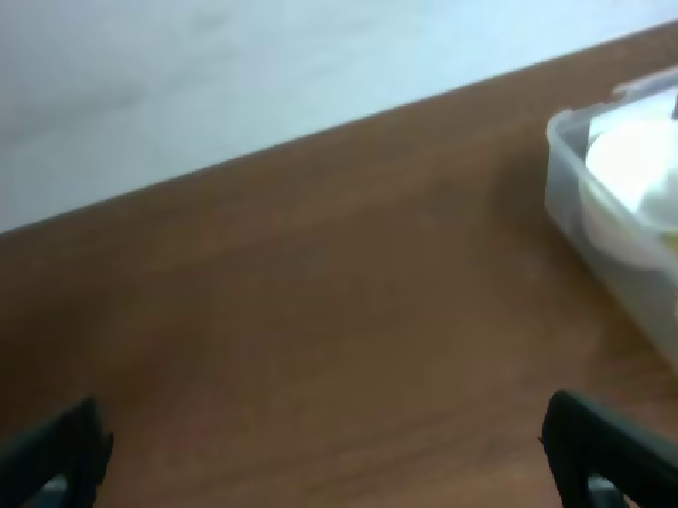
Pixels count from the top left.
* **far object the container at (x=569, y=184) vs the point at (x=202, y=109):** the point at (x=202, y=109)
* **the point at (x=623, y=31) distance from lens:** 57 centimeters
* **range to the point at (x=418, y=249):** 45 centimeters
